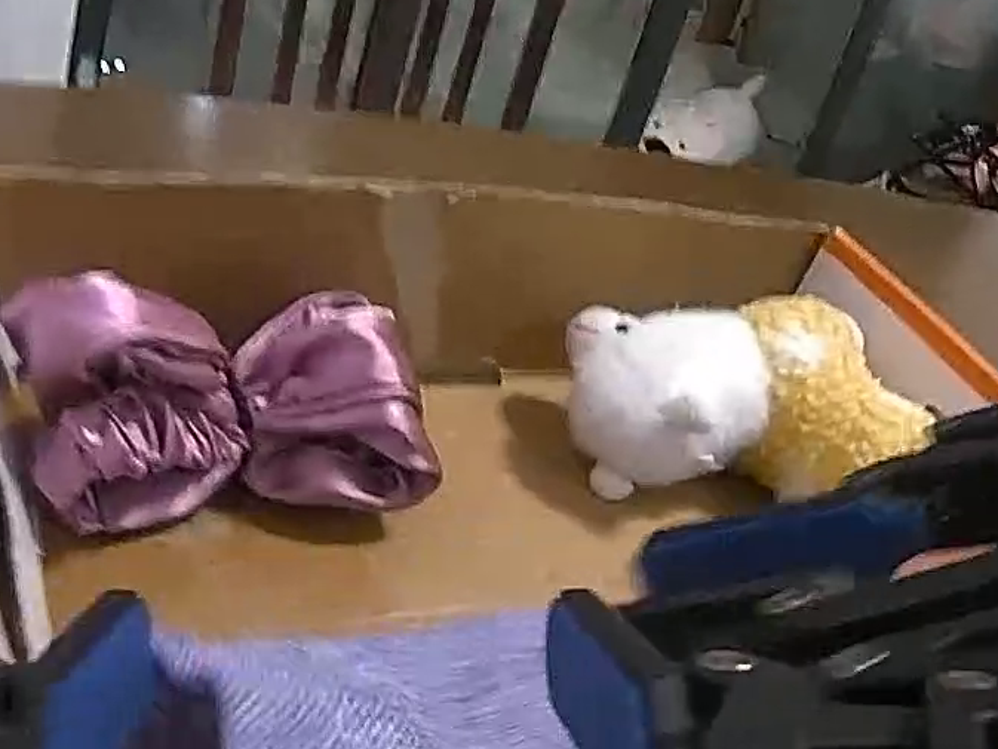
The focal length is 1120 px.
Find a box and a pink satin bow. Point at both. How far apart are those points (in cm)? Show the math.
Box: pixel (484, 279), depth ≈ 37.0 cm
Pink satin bow: pixel (310, 413), depth ≈ 29.6 cm
Offset across the image ≈ 6.8 cm
Depth offset = 37.0 - 29.6 = 7.4 cm
Distance = √(offset across the image² + depth offset²) = √(6.8² + 7.4²) = 10.0 cm
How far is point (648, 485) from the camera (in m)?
0.344
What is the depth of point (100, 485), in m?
0.276
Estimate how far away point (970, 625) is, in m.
0.123
